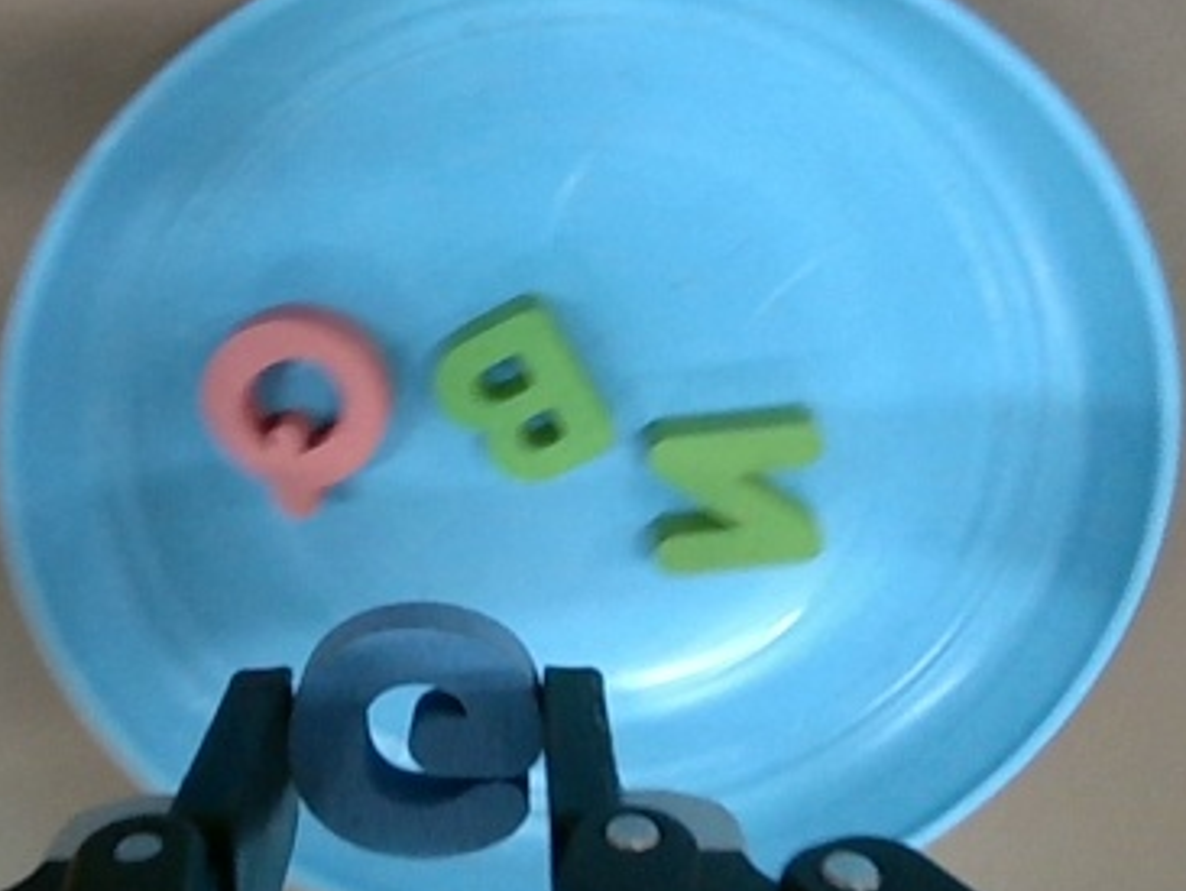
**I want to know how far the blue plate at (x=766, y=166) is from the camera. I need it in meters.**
Roughly 0.213 meters from the viewpoint.

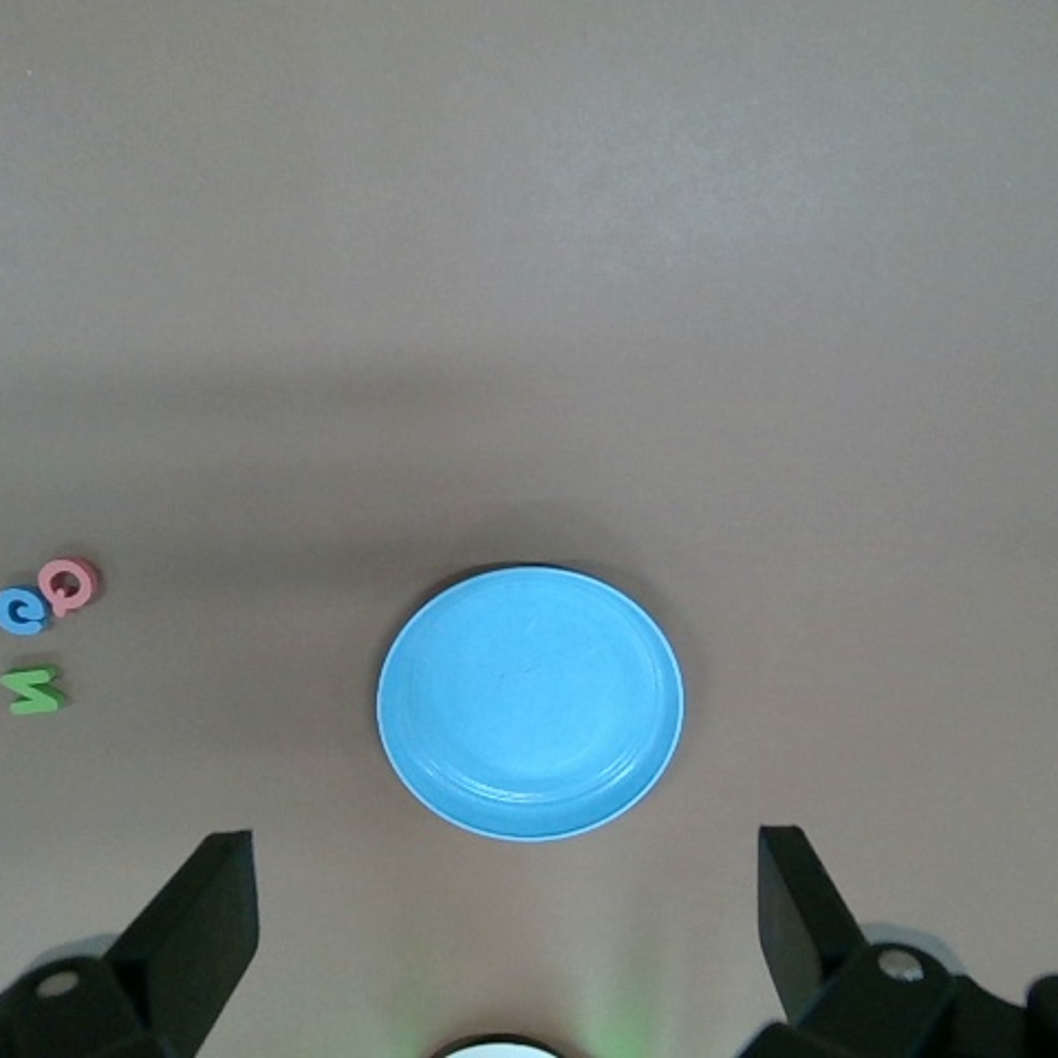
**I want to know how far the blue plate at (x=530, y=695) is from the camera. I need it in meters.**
Roughly 0.569 meters from the viewpoint.

